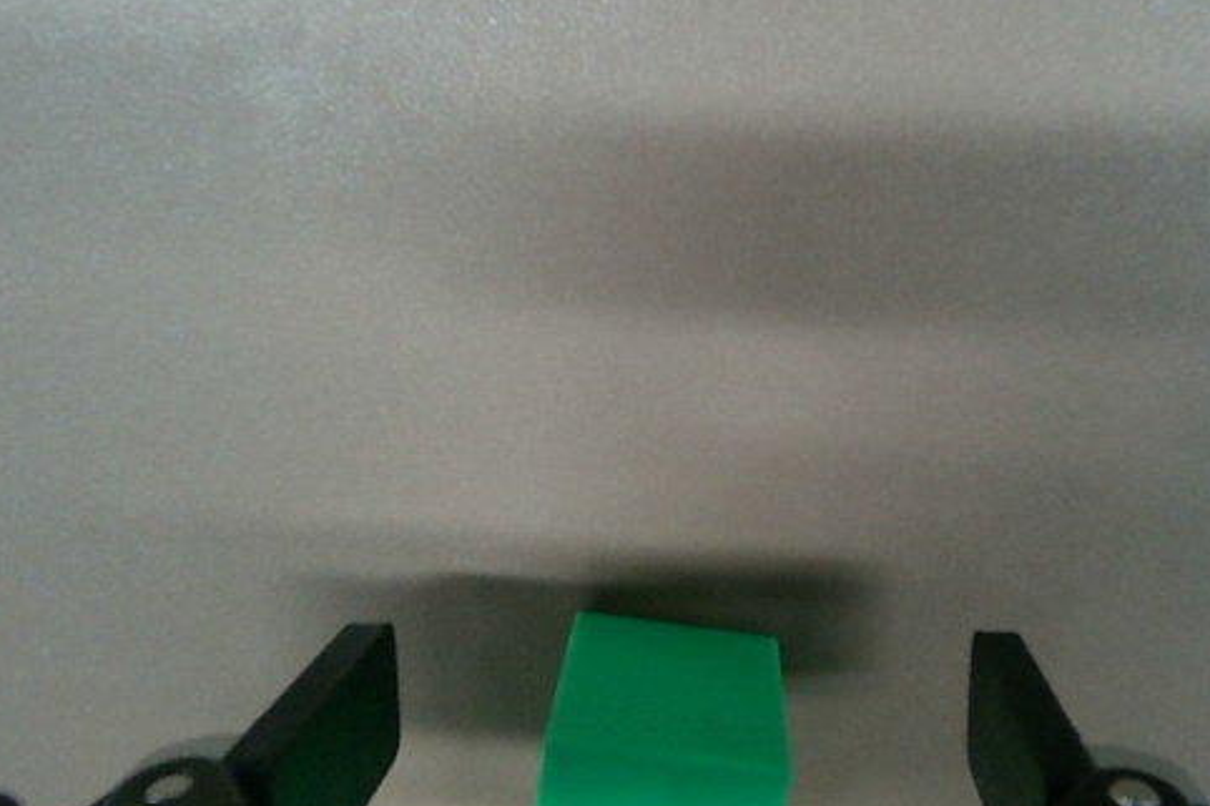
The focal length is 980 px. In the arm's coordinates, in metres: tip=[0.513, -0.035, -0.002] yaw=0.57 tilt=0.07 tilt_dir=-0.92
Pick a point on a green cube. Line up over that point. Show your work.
Green cube: at (661, 767)
Going straight down, the gripper lands at: (684, 692)
Gap right in the image ≈ 0.000 m
Gap up in the image ≈ 0.009 m, after correcting for the viewing angle (in raw pixels, the point is below the landing spot)
Image right, in the arm's axes = (cos(yaw), sin(yaw)) = (cos(0.57), sin(0.57)) = (0.842, 0.540)
Image up, in the arm's axes = (-sin(yaw), cos(yaw)) = (-0.540, 0.842)
Move = gap right × image right + gap up × image up = 0.000 × (0.842, 0.540) + 0.009 × (-0.540, 0.842) = (-0.005, 0.008) m
Goal = tip + move = (0.513, -0.035) + (-0.005, 0.008) = (0.508, -0.027) m
Distance to move = √((-0.005)² + 0.008²) = 0.009 m
Already lined up (within 0.02 m)? 0.009 < 0.02, so yes
